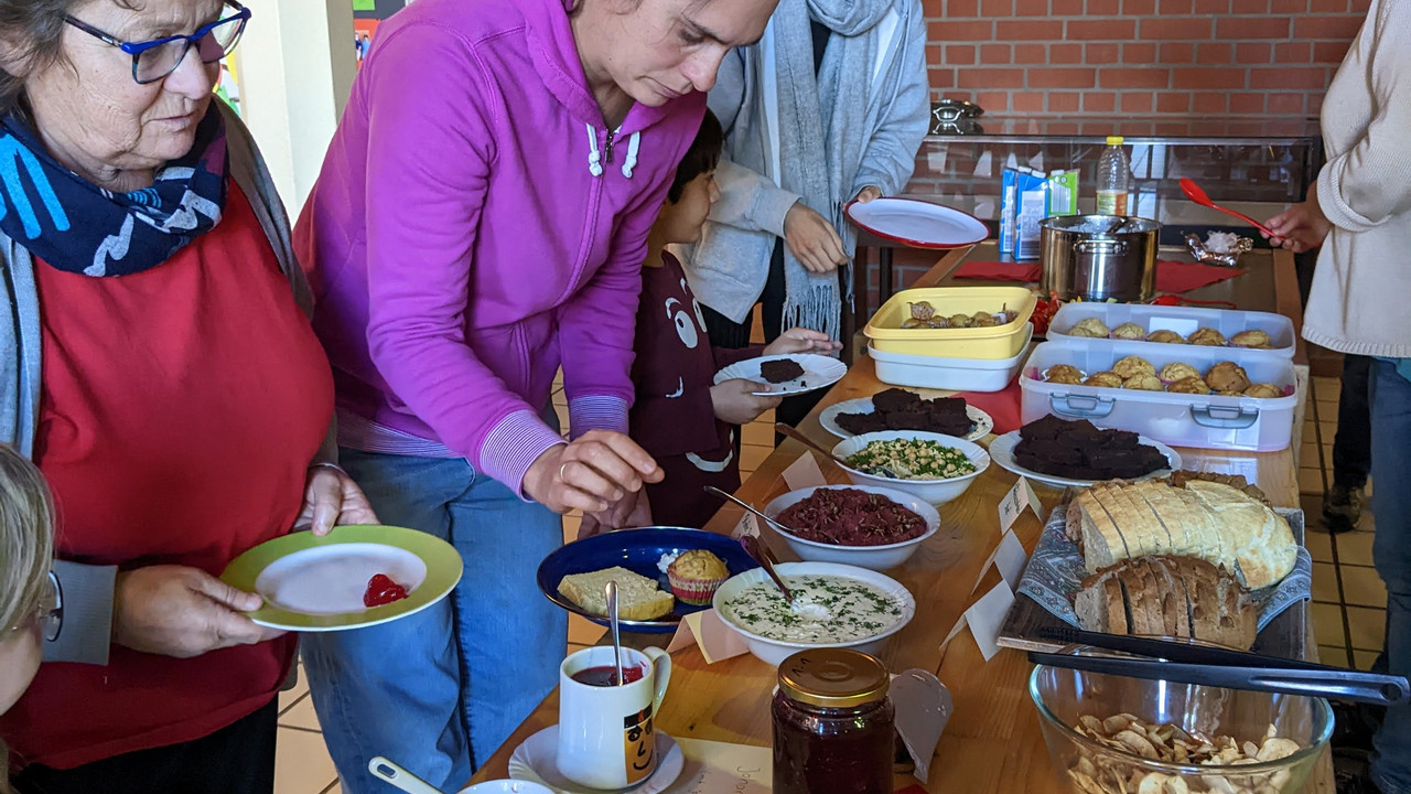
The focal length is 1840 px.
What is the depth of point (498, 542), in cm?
242.5
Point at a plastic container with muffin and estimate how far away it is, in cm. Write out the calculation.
Position in the image: (1165, 392)
Opposite edges: (1019, 375), (1295, 406)
Size in the image = √((1295 - 1019)² + (406 - 375)²) = 278 px
Real size ≈ 38.8 cm
Distance = focal length · real size / size in the image = 1840 · 38.8 / 278 = 256.8 cm
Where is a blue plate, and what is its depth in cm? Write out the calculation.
Position in the image: (638, 561)
Opposite edges: (539, 576), (749, 556)
Size in the image = √((749 - 539)² + (576 - 556)²) = 211 px
Real size ≈ 24.0 cm
Distance = focal length · real size / size in the image = 1840 · 24.0 / 211 = 209.3 cm
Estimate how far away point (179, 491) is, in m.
1.927
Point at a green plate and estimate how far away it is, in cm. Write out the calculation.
Position in the image: (353, 559)
Opposite edges: (226, 582), (460, 566)
Size in the image = √((460 - 226)² + (582 - 566)²) = 235 px
Real size ≈ 25.4 cm
Distance = focal length · real size / size in the image = 1840 · 25.4 / 235 = 198.9 cm
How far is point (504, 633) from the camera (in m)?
2.432
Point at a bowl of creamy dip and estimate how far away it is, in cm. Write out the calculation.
Position in the image: (815, 609)
Opposite edges: (715, 611), (915, 608)
Size in the image = √((915 - 715)² + (611 - 608)²) = 200 px
Real size ≈ 20.7 cm
Distance = focal length · real size / size in the image = 1840 · 20.7 / 200 = 190.4 cm
